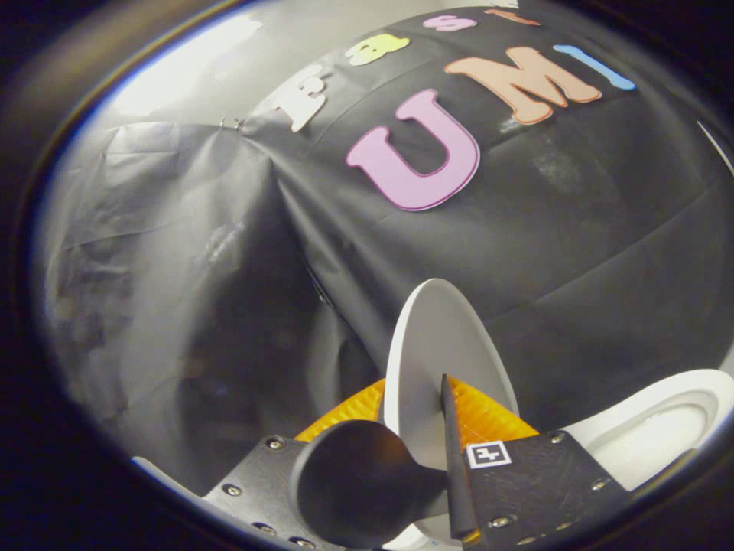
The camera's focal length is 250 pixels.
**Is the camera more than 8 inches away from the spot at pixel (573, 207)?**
Yes.

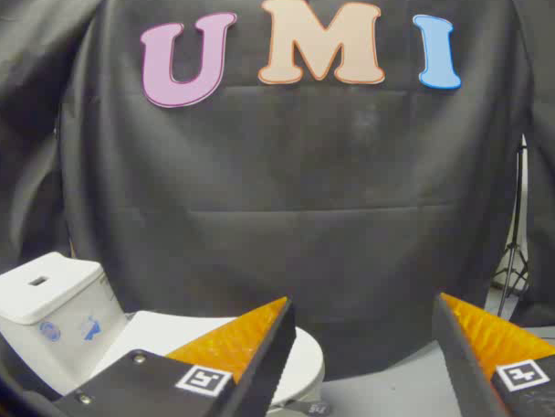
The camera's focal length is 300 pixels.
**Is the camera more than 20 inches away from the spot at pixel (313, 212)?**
Yes.

